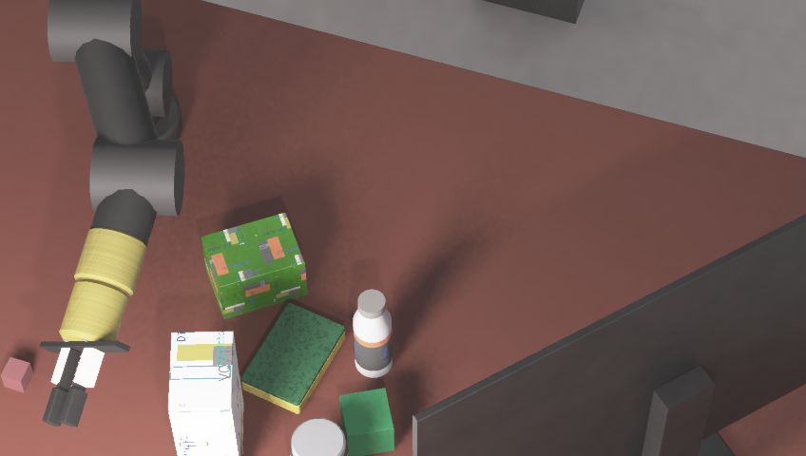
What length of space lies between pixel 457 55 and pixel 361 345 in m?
1.327

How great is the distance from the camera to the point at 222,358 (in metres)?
2.215

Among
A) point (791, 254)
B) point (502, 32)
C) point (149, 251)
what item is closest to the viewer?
point (791, 254)

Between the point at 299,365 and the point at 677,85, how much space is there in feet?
4.493

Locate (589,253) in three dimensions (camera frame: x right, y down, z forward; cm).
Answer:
(21.9, 3.0, 247.5)

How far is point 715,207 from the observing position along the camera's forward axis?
8.235ft

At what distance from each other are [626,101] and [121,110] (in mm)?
1485

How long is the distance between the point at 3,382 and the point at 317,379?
35.4 cm

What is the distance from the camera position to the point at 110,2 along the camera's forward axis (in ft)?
7.296

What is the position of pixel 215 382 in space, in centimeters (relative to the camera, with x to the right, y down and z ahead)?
(-19.6, 16.1, 219.9)

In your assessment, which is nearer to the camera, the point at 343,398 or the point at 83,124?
the point at 343,398

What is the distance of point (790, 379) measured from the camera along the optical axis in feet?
7.319

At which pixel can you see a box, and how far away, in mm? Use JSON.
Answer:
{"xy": [255, 265], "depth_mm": 2386}

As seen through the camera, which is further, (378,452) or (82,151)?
(82,151)

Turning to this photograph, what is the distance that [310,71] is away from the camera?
103.47 inches

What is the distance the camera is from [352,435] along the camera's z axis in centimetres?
228.6

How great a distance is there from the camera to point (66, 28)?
2219 millimetres

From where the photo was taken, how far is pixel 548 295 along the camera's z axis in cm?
244.3

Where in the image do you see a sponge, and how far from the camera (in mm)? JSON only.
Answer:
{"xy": [293, 358], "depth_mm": 2370}
